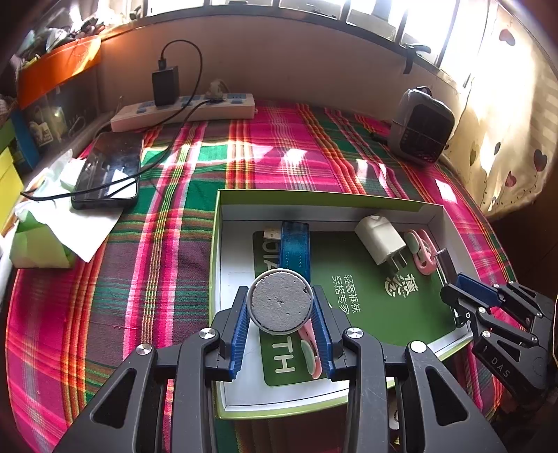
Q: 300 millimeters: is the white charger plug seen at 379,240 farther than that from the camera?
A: no
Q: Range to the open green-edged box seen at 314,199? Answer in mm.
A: 172 millimeters
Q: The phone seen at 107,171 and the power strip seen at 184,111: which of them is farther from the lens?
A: the power strip
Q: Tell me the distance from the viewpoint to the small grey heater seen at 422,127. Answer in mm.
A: 268 millimeters
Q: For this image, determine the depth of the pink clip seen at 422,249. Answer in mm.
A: 172 millimeters
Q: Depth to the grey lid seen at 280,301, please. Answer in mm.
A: 105 millimeters
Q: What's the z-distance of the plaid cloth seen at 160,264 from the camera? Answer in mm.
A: 147 millimeters
